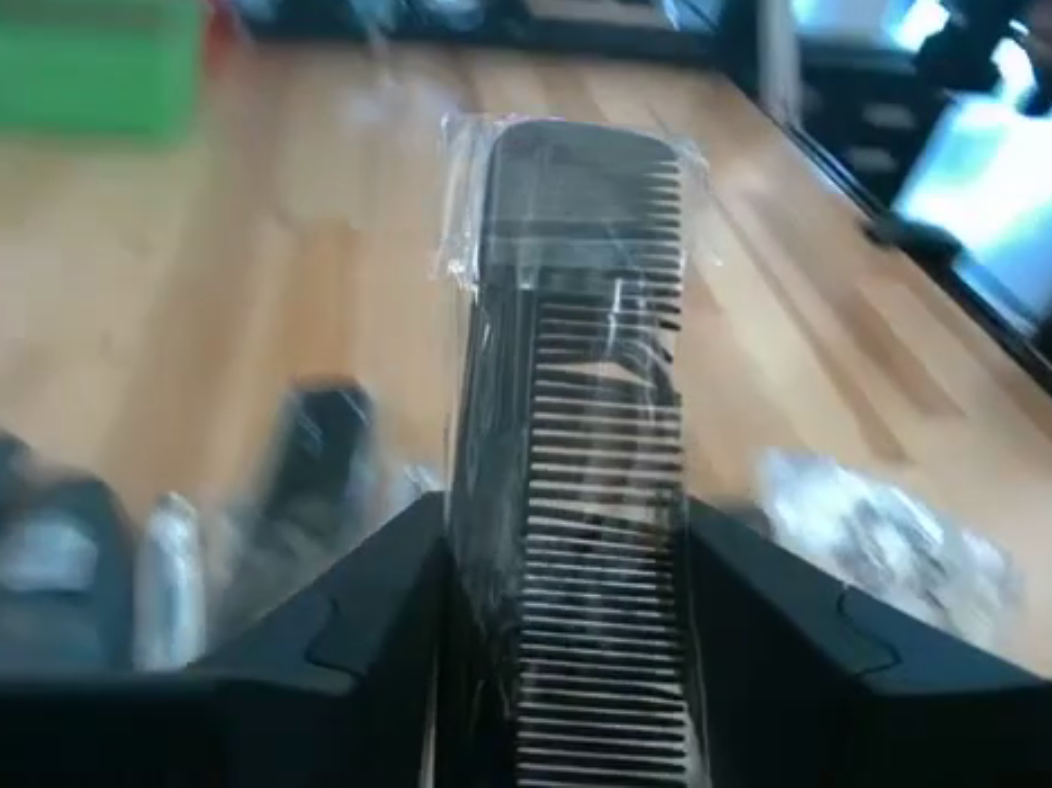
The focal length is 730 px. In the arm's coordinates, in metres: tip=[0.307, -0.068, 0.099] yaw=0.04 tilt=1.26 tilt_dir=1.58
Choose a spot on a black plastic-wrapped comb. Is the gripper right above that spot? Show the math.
Black plastic-wrapped comb: at (566, 656)
Going straight down, the gripper lands at: (565, 516)
Error right in the image ≈ -0.002 m
Error up in the image ≈ -0.026 m
Image right, in the arm's axes = (cos(yaw), sin(yaw)) = (cos(0.04), sin(0.04)) = (0.999, 0.040)
Image up, in the arm's axes = (-sin(yaw), cos(yaw)) = (-0.040, 0.999)
Move = error right × image right + error up × image up = -0.002 × (0.999, 0.040) + (-0.026) × (-0.040, 0.999) = (-0.001, -0.026) m
Goal = tip + move = (0.307, -0.068) + (-0.001, -0.026) = (0.306, -0.094) m
Length of the move = √((-0.001)² + (-0.026)²) = 0.026 m
Lined up (within 0.02 m)? 0.026 ≥ 0.02, so no
